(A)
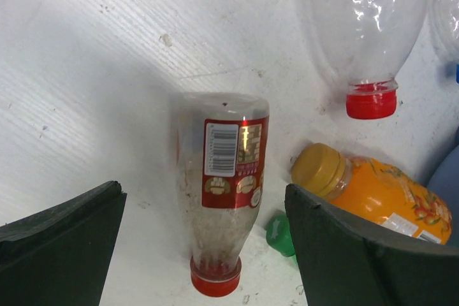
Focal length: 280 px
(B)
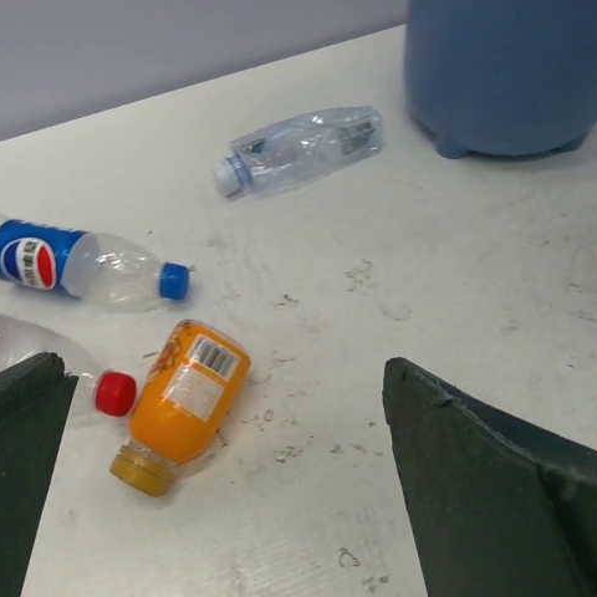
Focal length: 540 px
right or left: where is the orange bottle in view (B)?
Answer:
left
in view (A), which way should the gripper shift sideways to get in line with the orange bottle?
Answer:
right
